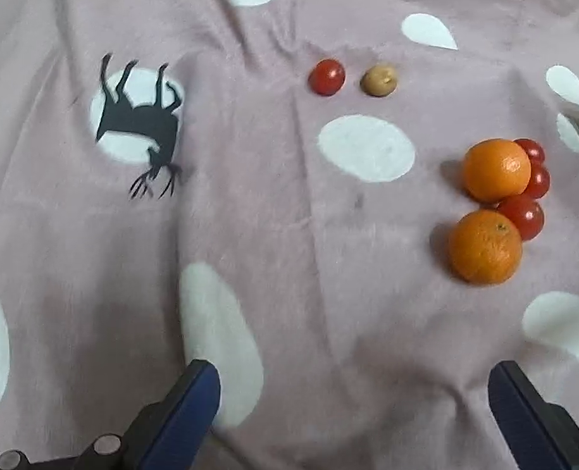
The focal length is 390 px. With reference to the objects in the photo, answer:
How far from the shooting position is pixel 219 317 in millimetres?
152

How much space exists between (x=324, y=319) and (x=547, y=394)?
109 millimetres

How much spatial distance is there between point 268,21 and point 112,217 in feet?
0.623

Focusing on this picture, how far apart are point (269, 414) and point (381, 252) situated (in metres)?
0.109

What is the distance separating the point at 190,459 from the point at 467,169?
0.219 m

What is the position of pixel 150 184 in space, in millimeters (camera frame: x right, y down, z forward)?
(-87, -32, 231)

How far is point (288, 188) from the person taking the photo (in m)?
0.231

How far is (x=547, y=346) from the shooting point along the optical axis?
144mm

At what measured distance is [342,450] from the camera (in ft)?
0.400

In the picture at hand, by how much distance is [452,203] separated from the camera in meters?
0.233

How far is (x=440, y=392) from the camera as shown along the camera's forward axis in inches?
5.13

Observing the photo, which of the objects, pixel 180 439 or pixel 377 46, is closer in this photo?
pixel 180 439

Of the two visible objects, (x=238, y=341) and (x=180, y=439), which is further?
(x=238, y=341)

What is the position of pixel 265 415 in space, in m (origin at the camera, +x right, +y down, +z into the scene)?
(-0.011, 0.065, 0.132)

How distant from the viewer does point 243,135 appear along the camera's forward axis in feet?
0.850

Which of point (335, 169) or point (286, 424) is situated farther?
point (335, 169)

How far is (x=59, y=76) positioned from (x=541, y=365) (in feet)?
1.096

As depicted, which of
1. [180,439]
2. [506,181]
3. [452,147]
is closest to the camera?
[180,439]

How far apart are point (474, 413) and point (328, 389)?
0.058 m

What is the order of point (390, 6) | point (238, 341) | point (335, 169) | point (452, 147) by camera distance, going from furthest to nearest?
point (390, 6) → point (452, 147) → point (335, 169) → point (238, 341)

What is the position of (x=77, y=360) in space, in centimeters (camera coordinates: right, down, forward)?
(-10.2, 5.6, 15.6)

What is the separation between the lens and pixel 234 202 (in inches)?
8.52

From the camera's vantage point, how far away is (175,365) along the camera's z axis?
0.530 ft
